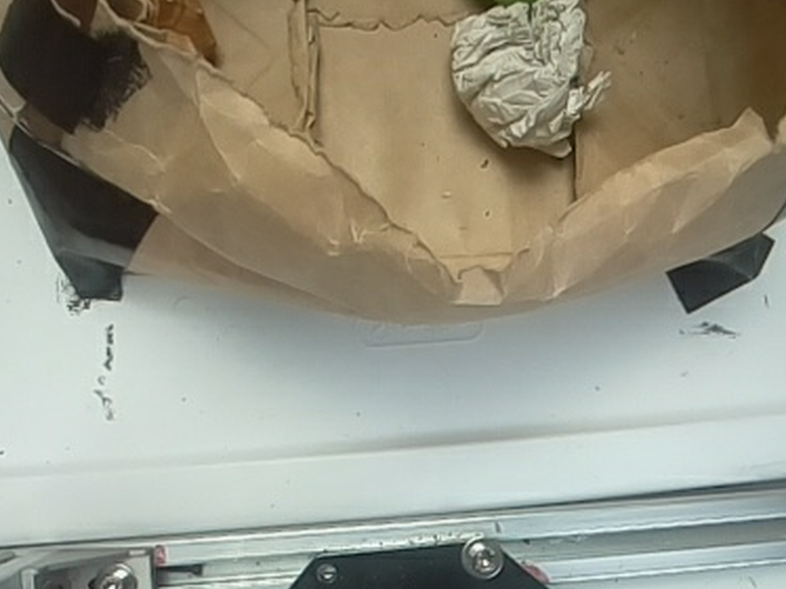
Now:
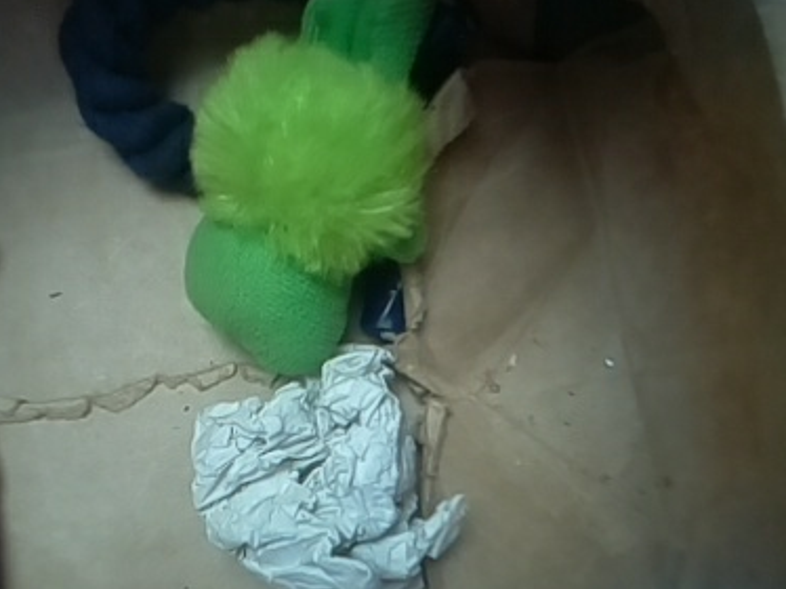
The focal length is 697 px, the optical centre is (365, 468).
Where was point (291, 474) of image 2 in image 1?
[517, 47]
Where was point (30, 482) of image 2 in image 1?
[338, 63]
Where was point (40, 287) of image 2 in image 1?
out of view
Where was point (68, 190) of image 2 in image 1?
out of view
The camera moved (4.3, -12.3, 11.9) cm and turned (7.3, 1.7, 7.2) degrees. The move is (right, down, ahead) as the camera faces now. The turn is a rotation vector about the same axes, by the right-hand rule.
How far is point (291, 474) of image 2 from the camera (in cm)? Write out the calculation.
In image 1: (517, 47)
Lens distortion: too large to triangulate
Depth by eye ~ 14.2 cm
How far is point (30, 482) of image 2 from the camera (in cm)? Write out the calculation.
In image 1: (338, 63)
Lens distortion: too large to triangulate
Depth by eye ~ 16.2 cm
